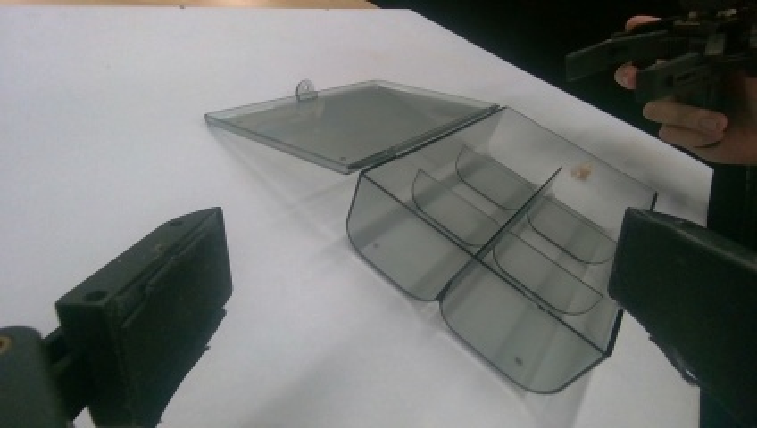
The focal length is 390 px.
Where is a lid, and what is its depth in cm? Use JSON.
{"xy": [345, 127], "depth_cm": 28.9}
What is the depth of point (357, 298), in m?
0.18
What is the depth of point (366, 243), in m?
0.20
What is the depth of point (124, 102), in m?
0.24
